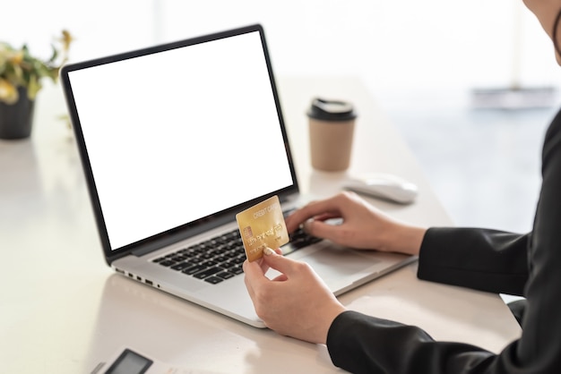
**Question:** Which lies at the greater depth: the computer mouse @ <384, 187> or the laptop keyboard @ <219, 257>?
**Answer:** The computer mouse is further away.

